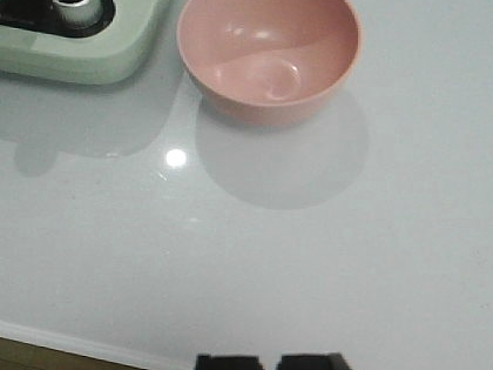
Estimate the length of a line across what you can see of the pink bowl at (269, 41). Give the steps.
Physical size ≈ 12.7 cm
Edge pixels: (180, 49), (358, 49)
Apparent size = 358 − 180 = 178 px
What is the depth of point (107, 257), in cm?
40.5
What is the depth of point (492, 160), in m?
0.446
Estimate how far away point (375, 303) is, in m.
0.395
